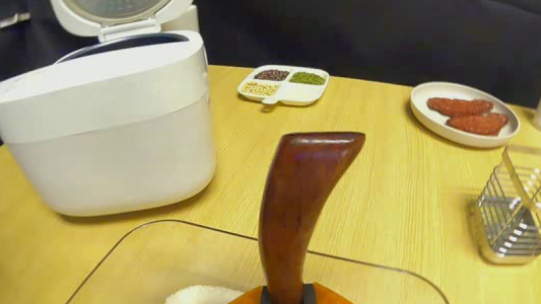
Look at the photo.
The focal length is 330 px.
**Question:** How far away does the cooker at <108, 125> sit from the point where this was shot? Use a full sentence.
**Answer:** Relative to the camera, the cooker at <108, 125> sits at a depth of 25.0 centimetres.

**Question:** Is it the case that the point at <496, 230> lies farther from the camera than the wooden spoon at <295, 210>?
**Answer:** yes

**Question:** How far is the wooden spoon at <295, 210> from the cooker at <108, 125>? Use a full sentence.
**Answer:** The vector from the wooden spoon at <295, 210> to the cooker at <108, 125> has a length of 21.4 centimetres.

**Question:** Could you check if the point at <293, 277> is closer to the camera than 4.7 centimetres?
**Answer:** no

